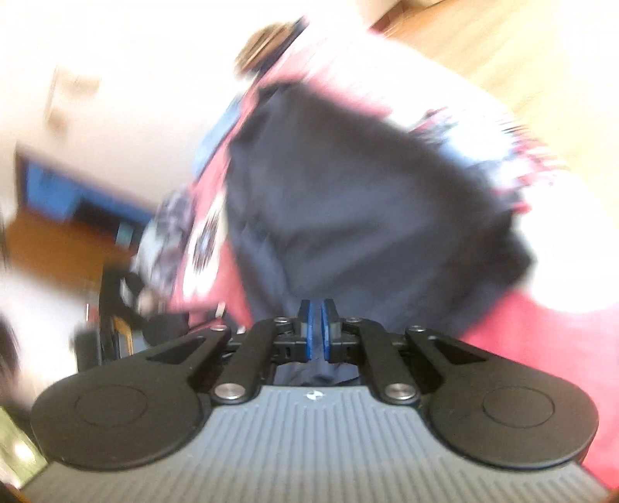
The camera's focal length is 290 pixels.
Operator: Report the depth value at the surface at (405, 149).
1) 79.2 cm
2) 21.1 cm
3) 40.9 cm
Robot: 2)
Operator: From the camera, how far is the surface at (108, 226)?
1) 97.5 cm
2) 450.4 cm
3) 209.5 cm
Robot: 3)
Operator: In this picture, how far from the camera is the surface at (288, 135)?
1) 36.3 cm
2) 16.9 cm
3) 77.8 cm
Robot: 1)
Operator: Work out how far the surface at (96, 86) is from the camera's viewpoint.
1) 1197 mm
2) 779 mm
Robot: 1)
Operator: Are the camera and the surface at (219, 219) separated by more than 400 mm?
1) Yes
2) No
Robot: 1)
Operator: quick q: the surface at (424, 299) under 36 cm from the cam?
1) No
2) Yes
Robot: 2)
